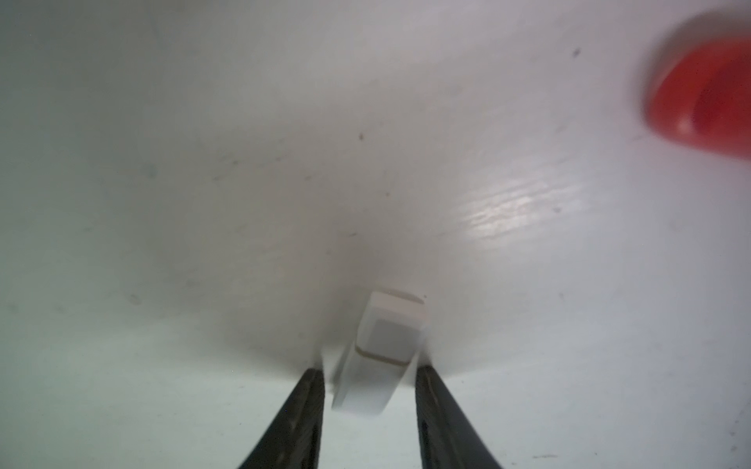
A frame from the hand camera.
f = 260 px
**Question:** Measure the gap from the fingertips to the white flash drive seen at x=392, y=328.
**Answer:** 28 mm

